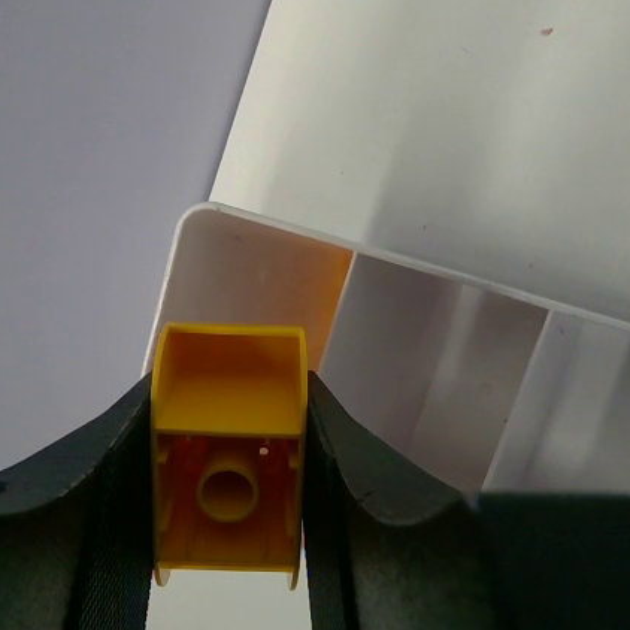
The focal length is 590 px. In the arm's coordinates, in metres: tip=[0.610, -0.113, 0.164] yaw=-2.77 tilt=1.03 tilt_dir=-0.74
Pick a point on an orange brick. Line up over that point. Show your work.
Orange brick: at (227, 391)
Spot straight below the gripper: (391, 359)
Error right in the picture ~ 0.014 m, ignoring height (the point only appears left of the landing spot because of the viewpoint)
Error up in the picture ~ 0.001 m
Picture right, in the arm's axes = (cos(yaw), sin(yaw)) = (cos(-2.77), sin(-2.77)) = (-0.932, -0.363)
Picture up, in the arm's axes = (-sin(yaw), cos(yaw)) = (0.363, -0.932)
Move = error right * picture right + error up * picture up = 0.014 * (-0.932, -0.363) + 0.001 * (0.363, -0.932) = (-0.013, -0.006) m
Target = tip + move = (0.610, -0.113) + (-0.013, -0.006) = (0.597, -0.119) m
Length of the move = sqrt((-0.013)**2 + (-0.006)**2) = 0.014 m
Lined up before moving (within 0.02 m)? 0.014 < 0.02, so yes
